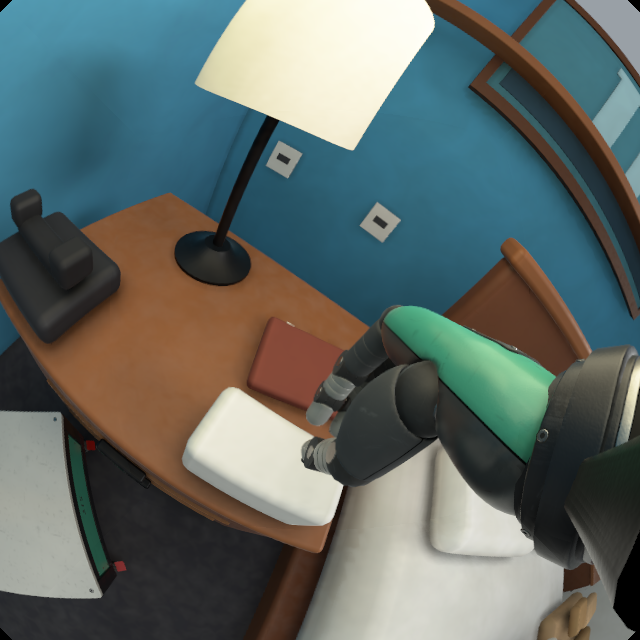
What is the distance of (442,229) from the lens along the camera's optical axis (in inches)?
50.83

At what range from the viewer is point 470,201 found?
3.778ft

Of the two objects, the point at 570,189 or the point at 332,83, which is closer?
the point at 332,83

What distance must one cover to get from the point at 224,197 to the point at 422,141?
4.057ft

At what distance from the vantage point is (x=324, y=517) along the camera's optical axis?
232 mm

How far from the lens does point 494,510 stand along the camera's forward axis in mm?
548

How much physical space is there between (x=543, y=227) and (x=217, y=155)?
1908mm

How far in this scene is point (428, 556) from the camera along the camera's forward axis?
19.53 inches

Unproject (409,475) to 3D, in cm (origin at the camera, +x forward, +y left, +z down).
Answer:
(67.1, -26.6, 46.1)

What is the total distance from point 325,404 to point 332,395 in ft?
0.037

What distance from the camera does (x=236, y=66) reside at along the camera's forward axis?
0.663 feet

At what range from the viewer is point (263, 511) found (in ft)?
0.889

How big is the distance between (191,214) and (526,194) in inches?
60.34

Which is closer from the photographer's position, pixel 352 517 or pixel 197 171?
pixel 352 517

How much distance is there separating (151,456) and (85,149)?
0.954m

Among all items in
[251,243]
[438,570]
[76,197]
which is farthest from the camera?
[251,243]

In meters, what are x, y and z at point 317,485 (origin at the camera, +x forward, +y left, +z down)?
(0.253, 0.003, 0.180)

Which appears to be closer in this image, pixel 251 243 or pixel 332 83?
pixel 332 83

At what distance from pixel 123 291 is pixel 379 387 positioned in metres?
0.469

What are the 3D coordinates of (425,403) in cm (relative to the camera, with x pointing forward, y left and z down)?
(8.4, -3.6, 2.9)

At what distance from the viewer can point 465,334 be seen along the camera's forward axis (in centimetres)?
9.2

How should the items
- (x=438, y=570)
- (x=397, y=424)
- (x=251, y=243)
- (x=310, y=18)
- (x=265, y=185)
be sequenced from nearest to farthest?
(x=397, y=424) → (x=310, y=18) → (x=438, y=570) → (x=265, y=185) → (x=251, y=243)

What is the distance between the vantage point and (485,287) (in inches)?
24.90
